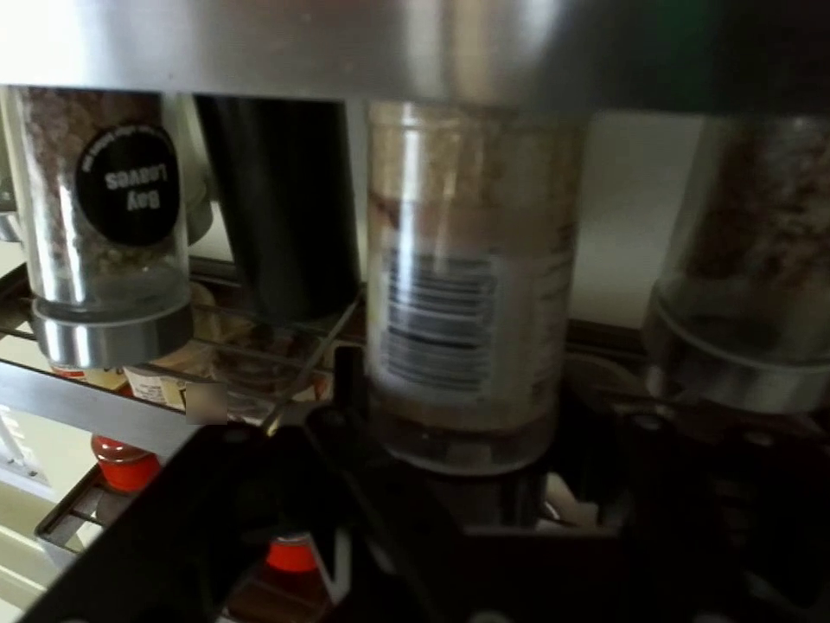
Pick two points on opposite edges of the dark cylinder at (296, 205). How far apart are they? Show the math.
Physical size ≈ 3.7 cm
Opposite edges: (221, 214), (353, 199)
Size in pixels = √((353 - 221)² + (214 - 199)²) = 133 px
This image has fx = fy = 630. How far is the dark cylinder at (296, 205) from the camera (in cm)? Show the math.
Distance = focal length × physical size / size in pixels = 630 × 3.7 / 133 = 17.5 cm
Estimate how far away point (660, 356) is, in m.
0.156
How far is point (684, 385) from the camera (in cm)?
14.9
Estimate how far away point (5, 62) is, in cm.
14.1
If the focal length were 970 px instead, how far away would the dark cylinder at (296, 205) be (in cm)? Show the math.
Distance = focal length × physical size / size in pixels = 970 × 3.7 / 133 = 27.0 cm
